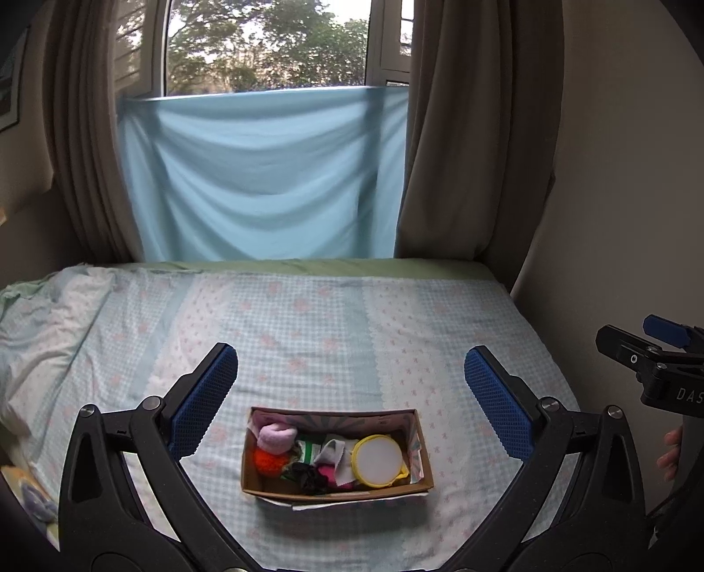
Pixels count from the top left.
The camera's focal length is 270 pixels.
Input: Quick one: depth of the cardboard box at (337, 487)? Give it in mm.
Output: approximately 373 mm
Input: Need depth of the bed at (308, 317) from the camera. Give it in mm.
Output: approximately 762 mm
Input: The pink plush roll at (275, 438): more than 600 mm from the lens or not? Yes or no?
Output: no
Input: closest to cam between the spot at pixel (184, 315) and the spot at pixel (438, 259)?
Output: the spot at pixel (184, 315)
